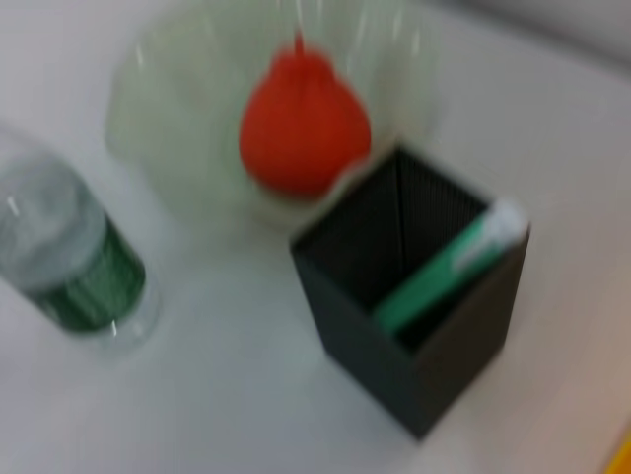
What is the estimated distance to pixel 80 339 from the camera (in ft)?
1.13

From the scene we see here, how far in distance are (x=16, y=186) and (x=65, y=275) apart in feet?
0.17

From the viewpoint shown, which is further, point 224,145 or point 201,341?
point 224,145

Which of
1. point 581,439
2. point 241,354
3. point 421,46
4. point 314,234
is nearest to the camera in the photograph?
point 314,234

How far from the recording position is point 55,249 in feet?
0.95

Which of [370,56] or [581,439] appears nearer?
[581,439]

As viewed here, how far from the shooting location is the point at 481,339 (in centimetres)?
27.8

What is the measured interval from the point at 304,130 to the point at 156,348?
0.517 feet

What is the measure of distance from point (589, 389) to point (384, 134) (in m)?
0.20

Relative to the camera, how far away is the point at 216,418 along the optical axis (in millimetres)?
330

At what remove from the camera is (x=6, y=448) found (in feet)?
1.11

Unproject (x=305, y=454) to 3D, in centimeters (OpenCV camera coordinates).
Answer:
(-0.9, 11.2, 31.2)

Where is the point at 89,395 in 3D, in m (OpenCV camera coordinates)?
(-0.135, 0.091, 0.350)

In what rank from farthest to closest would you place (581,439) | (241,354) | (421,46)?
(421,46) → (241,354) → (581,439)

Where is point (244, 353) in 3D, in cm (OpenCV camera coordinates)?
(-4.6, 6.7, 35.0)

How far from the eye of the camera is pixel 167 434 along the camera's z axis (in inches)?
12.98

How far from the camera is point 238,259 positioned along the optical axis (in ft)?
1.27

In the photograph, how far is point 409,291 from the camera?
0.942 ft

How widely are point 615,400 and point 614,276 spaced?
7.3 cm

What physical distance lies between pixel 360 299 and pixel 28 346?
0.21 meters

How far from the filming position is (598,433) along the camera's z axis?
296mm

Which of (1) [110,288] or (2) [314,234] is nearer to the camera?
(2) [314,234]

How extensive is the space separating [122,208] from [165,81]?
0.10 m
